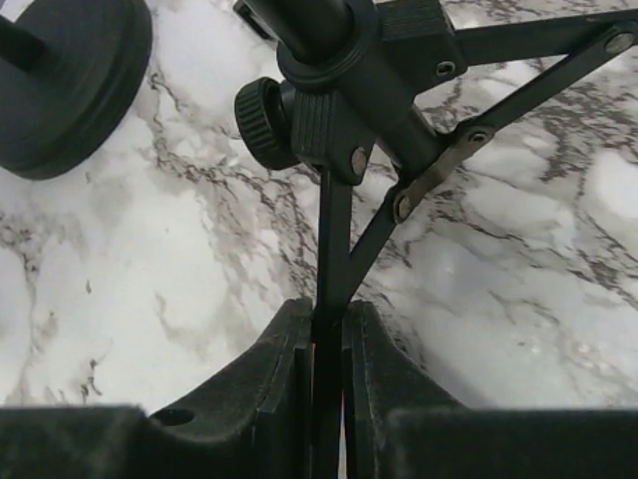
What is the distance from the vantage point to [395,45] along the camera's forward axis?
105 mm

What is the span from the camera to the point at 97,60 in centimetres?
25.5

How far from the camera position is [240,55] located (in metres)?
0.229

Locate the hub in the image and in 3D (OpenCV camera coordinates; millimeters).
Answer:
[345, 80], at (5, -30, 104)

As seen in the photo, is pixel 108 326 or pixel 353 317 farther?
pixel 108 326

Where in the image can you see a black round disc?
(63,73)

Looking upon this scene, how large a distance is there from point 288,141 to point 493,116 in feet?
0.169

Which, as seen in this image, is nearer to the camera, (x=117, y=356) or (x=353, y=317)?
(x=353, y=317)

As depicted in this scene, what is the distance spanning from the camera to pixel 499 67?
0.550 feet

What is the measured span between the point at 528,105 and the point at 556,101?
1.21 inches

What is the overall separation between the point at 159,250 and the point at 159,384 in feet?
0.170

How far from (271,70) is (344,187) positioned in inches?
4.50

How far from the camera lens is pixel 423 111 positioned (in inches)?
6.95

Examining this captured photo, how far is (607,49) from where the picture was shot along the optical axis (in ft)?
0.382

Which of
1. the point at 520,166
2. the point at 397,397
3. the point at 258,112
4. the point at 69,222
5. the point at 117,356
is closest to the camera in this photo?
the point at 397,397

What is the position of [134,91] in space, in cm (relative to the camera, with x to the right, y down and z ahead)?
(-8.4, -6.8, 25.7)

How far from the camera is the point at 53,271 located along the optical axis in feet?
0.813

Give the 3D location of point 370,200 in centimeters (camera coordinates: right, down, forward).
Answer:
(1.7, -1.3, 17.7)

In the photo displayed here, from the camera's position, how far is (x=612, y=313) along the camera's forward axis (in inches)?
5.18
